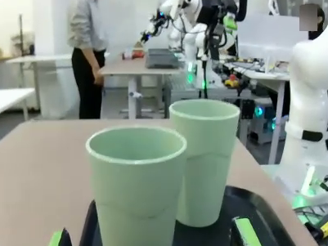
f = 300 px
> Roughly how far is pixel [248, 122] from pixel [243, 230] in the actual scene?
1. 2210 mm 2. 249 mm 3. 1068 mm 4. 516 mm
1
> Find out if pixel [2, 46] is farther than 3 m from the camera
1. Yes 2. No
1
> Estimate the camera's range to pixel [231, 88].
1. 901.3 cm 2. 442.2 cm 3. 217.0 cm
3
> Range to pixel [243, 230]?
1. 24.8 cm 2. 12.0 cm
2
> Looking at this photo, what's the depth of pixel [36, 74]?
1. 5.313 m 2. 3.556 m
2
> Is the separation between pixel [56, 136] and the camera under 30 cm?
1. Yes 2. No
2
